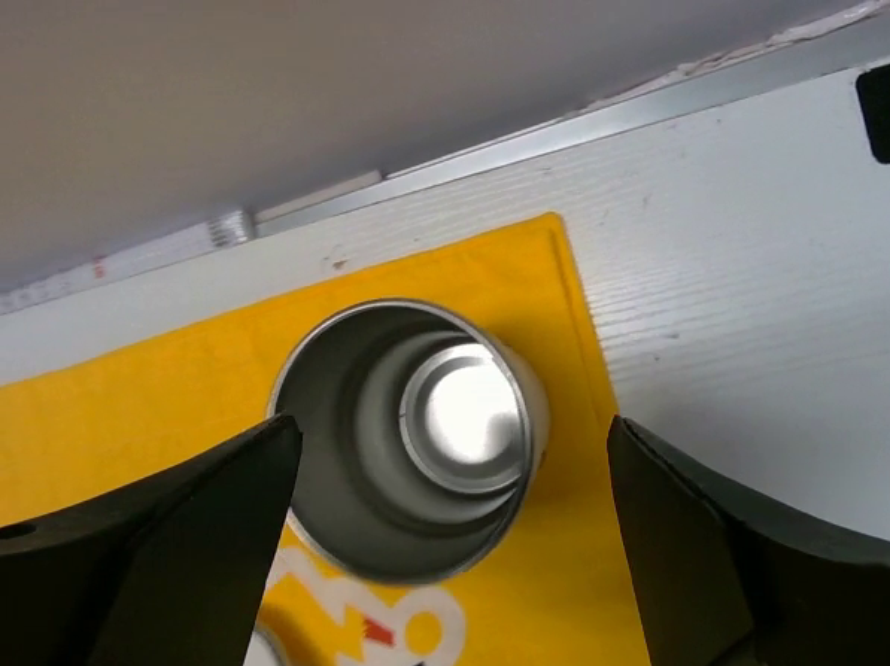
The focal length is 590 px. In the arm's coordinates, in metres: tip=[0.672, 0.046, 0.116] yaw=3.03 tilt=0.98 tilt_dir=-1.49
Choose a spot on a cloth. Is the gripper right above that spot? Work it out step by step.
Cloth: at (531, 632)
Spot straight below the gripper: (518, 422)
Gap right in the picture ≈ 0.003 m
Gap up in the picture ≈ -0.083 m
Picture right, in the arm's axes = (cos(yaw), sin(yaw)) = (cos(3.03), sin(3.03)) = (-0.994, 0.111)
Picture up, in the arm's axes = (-sin(yaw), cos(yaw)) = (-0.111, -0.994)
Move = gap right × picture right + gap up × picture up = 0.003 × (-0.994, 0.111) + (-0.083) × (-0.111, -0.994) = (0.006, 0.083) m
Goal = tip + move = (0.672, 0.046) + (0.006, 0.083) = (0.678, 0.129) m
Distance to move = √(0.006² + 0.083²) = 0.083 m
Lined up (within 0.02 m)? 0.083 ≥ 0.02, so no
